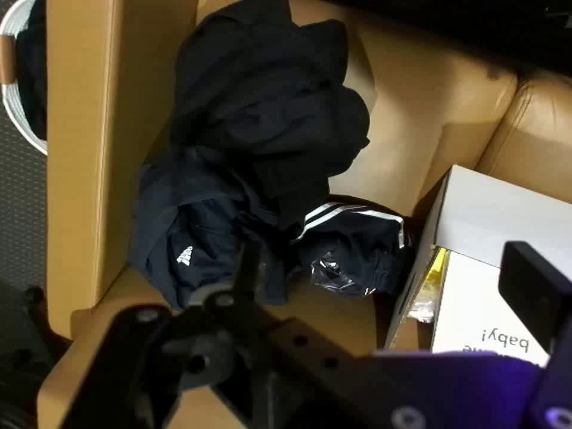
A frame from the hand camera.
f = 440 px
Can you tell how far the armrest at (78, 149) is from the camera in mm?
673 millimeters
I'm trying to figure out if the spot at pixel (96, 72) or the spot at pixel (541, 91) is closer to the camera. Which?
The spot at pixel (96, 72)
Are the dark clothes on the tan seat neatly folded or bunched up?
The dark clothes are bunched up in a loose pile.
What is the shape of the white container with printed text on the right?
A rectangular box
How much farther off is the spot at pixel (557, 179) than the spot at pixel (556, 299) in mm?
665 millimeters
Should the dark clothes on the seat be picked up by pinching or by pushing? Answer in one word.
Pinching
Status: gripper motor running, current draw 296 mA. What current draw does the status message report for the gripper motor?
The gripper motor's reported current draw is 296 mA.
